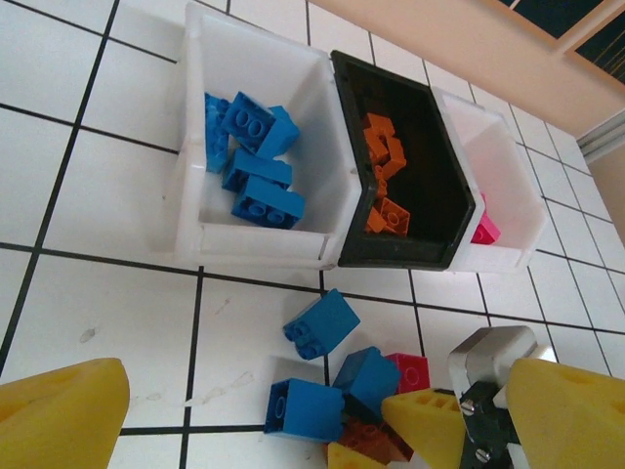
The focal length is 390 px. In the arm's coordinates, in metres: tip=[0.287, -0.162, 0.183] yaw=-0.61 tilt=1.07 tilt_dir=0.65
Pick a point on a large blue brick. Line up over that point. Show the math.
Large blue brick: at (367, 378)
Going straight down, the gripper lands at: (167, 425)
Gap right in the picture ~ 0.122 m
Gap up in the picture ~ 0.033 m
Picture right, in the arm's axes = (cos(yaw), sin(yaw)) = (cos(-0.61), sin(-0.61)) = (0.820, -0.573)
Picture up, in the arm's axes = (-sin(yaw), cos(yaw)) = (0.573, 0.820)
Move = gap right * picture right + gap up * picture up = 0.122 * (0.820, -0.573) + 0.033 * (0.573, 0.820) = (0.119, -0.043) m
Target = tip + move = (0.287, -0.162) + (0.119, -0.043) = (0.406, -0.205) m
Length of the move = sqrt(0.119**2 + (-0.043)**2) = 0.127 m
Lined up to begin with (within 0.02 m)? 0.127 >= 0.02, so no
